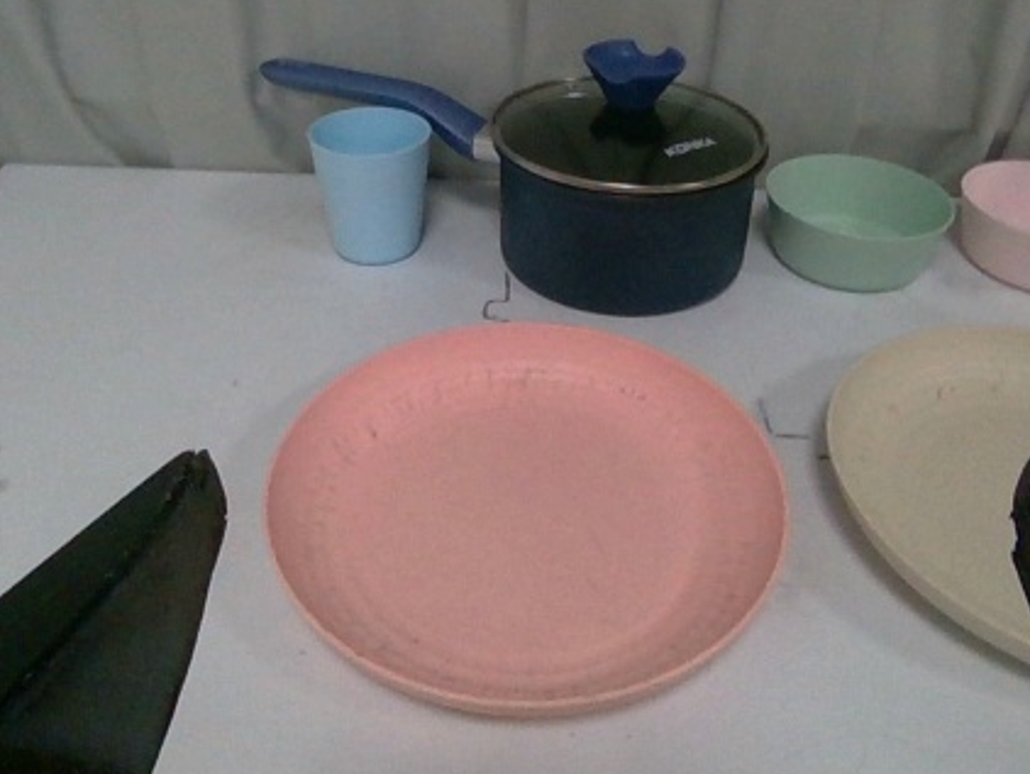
true width of the pink plate at x=528, y=516 - 0.217 m
depth to the beige plate at x=940, y=413 - 0.503 m
the pink plate at x=528, y=516 range from camera - 0.439 m
